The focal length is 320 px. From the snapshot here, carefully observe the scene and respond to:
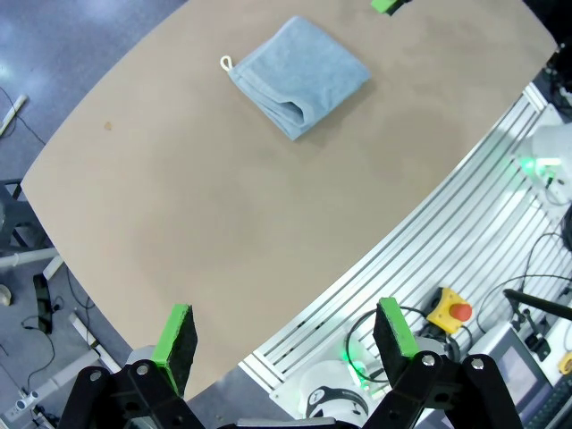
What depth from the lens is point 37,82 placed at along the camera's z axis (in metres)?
1.439

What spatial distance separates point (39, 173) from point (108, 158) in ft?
0.633

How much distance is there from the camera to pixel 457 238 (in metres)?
0.671

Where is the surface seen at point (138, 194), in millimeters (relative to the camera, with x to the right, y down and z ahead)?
(-266, -47, 546)

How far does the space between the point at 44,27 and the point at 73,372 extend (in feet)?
6.917

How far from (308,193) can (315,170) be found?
0.041 m

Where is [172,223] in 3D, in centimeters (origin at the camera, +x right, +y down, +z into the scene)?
(-19.6, 0.6, 54.6)

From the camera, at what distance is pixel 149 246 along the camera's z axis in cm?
54.7

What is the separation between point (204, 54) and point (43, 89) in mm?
1648

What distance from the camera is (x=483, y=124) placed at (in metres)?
0.526

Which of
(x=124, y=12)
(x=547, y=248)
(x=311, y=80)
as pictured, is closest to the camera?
(x=311, y=80)

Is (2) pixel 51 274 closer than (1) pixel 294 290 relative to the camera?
No

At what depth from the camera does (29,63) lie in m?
1.435

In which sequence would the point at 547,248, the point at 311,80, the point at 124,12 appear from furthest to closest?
the point at 124,12 > the point at 547,248 > the point at 311,80

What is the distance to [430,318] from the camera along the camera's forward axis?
62.6 centimetres

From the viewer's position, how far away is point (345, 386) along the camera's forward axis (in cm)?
57.0

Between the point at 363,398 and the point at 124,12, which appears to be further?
the point at 124,12

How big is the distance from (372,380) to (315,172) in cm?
44.8

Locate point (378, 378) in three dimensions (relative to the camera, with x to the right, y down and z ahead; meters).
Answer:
(0.203, 0.344, 0.630)

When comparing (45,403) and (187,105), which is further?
(45,403)

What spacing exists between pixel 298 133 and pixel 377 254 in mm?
315

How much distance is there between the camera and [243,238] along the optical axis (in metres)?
0.543

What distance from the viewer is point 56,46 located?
143.3 cm
